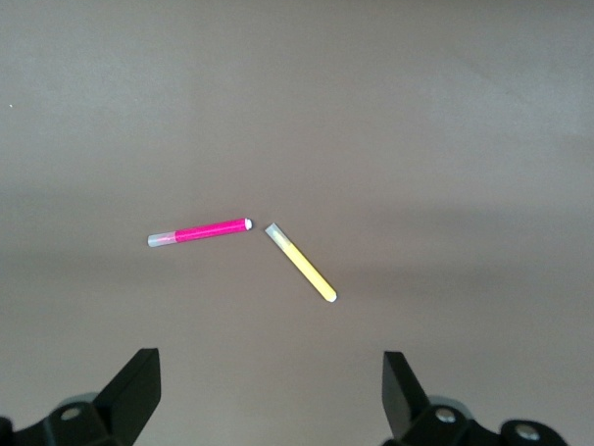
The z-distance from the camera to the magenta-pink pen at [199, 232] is 49 centimetres.
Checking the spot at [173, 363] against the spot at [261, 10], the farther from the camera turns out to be the spot at [173, 363].
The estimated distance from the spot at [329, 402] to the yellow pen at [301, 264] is 22 centimetres.
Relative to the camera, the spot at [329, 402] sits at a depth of 55 centimetres.
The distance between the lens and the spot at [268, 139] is 47 centimetres.
